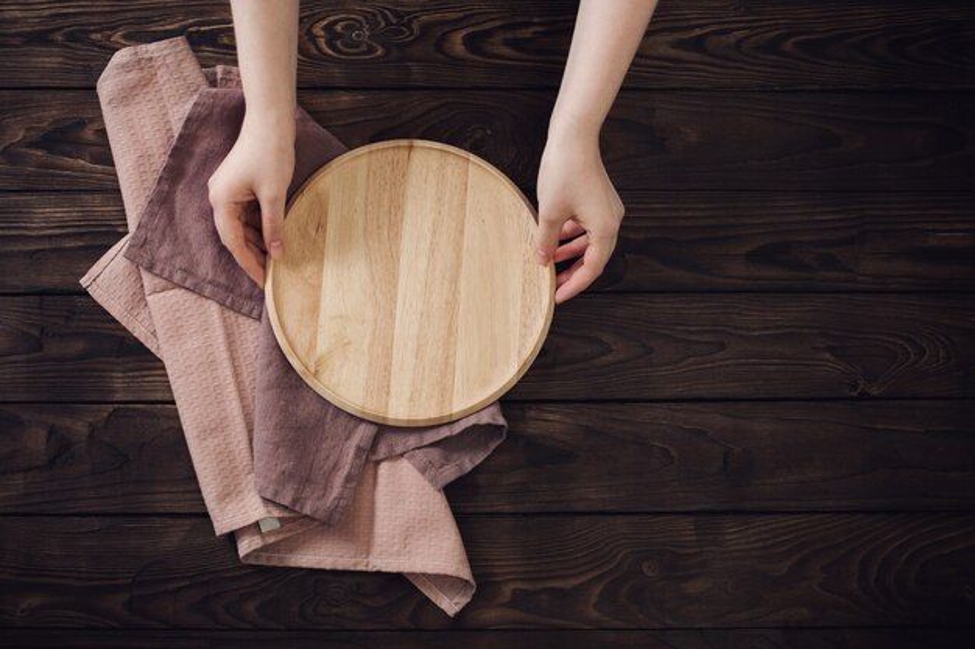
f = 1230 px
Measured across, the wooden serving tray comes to 25 centimeters.
